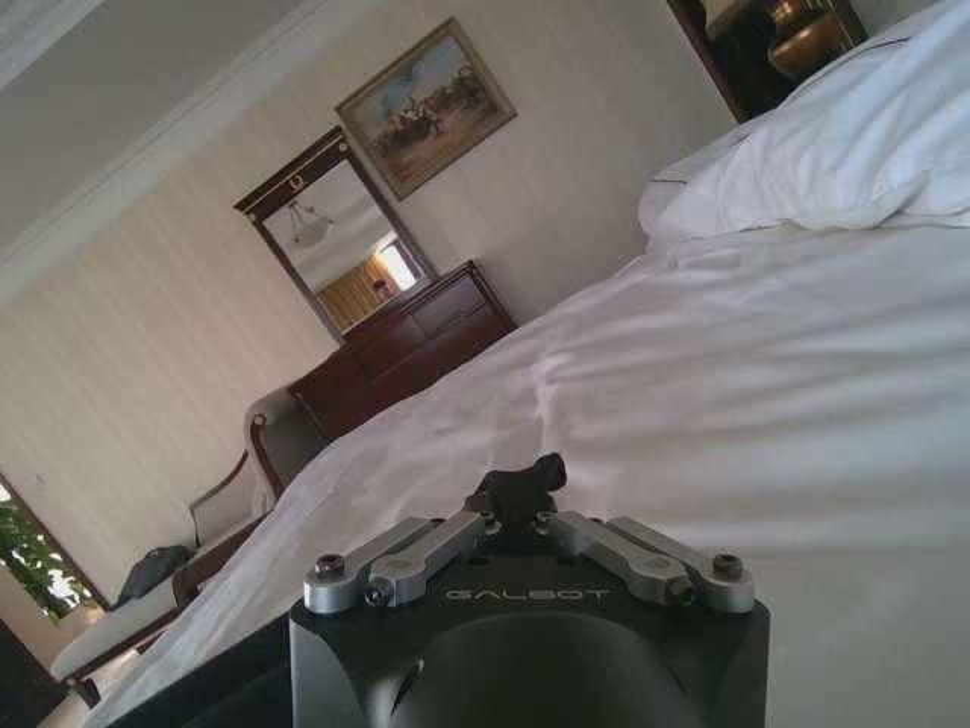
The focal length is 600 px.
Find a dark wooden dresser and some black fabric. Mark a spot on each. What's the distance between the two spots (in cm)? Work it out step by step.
Dark wooden dresser: at (405, 348), depth ≈ 301.4 cm
Black fabric: at (162, 560), depth ≈ 331.3 cm
Gap across the image ≈ 183.5 cm
Depth gap = 331.3 − 301.4 = 29.9 cm
Distance = √(gap across the image² + depth gap²) = √(183.5² + 29.9²) = 185.9 cm
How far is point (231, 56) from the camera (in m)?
3.117
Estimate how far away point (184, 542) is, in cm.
375.9
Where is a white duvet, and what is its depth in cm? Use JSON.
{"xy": [755, 393], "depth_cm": 36.8}
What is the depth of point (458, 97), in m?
3.213
